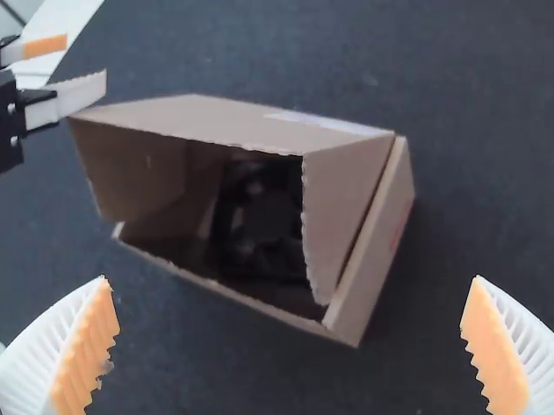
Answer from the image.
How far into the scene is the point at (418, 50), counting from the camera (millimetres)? It's roughly 423 millimetres from the lens.
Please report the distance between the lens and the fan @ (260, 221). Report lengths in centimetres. 37.4 centimetres, roughly.
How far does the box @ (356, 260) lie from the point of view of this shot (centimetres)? It's roughly 26.9 centimetres from the lens.
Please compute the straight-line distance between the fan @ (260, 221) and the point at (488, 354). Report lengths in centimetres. It's about 27.9 centimetres.
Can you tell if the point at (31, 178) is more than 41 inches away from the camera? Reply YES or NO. NO
